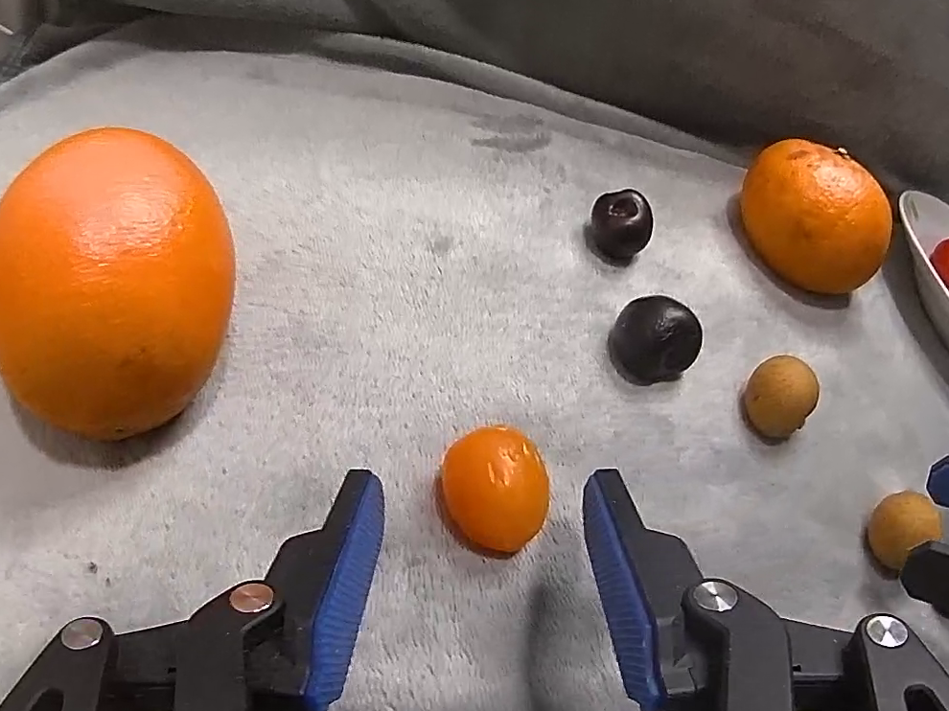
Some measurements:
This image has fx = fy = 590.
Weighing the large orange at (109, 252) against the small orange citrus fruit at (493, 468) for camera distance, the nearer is the large orange.
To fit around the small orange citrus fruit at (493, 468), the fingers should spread 2.4 centimetres.
